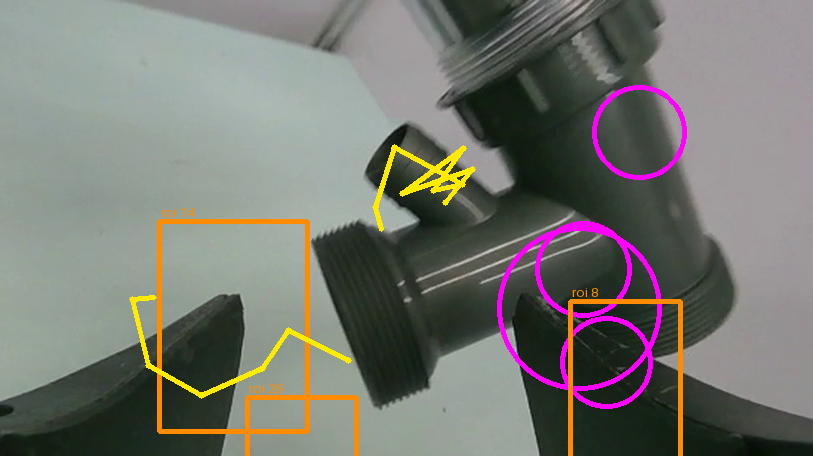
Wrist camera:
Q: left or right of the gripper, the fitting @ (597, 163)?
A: right
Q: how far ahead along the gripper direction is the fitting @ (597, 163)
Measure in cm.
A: 4.1 cm
